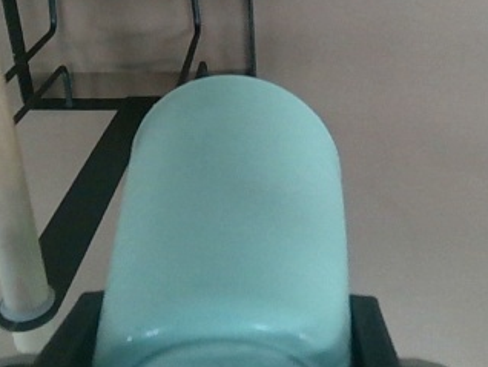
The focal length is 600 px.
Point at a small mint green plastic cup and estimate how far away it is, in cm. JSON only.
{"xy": [223, 353], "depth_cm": 11.7}
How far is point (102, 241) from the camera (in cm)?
38.5
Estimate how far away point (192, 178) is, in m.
0.150
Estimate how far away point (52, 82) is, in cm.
31.2
